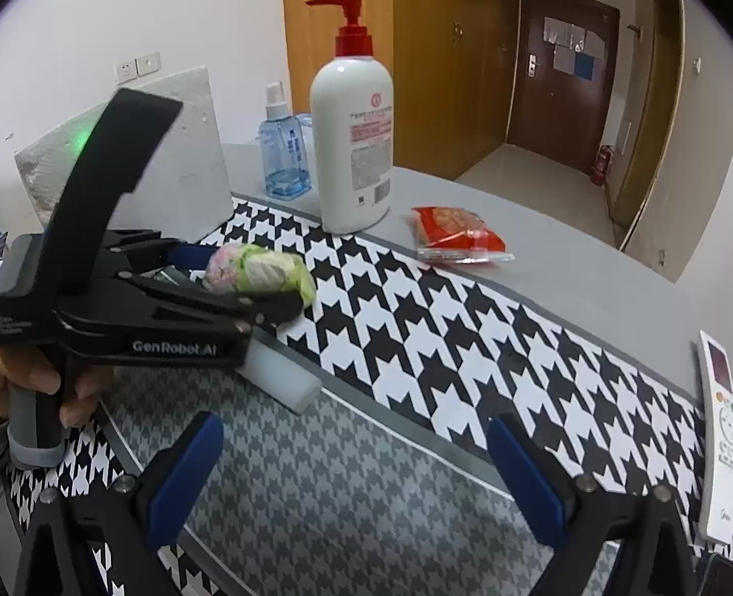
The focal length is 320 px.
Camera distance of the grey houndstooth mat near x=343, y=489 (cm)? Round it. Answer: Approx. 12 centimeters.
I'd like the distance from the camera to the spot at pixel x=426, y=234. (in cm) Round it. Answer: Approx. 24 centimeters.
Determine whether the spot at pixel x=336, y=396 is located at a distance greater than 7 centimeters from the camera. Answer: Yes.
The spot at pixel x=444, y=102 from the grey houndstooth mat near x=343, y=489, distance (cm)? Round it. Answer: Approx. 188 centimeters.
How far back from the lens is the spot at pixel x=444, y=102 (cm)? Round it. Answer: Approx. 151 centimeters.
is the spot at pixel x=243, y=141 behind the spot at pixel x=244, y=164 depth-wise Answer: Yes.
Need the closer of the spot at pixel x=332, y=401 and the spot at pixel x=529, y=511 to the camera. Answer: The spot at pixel x=529, y=511.
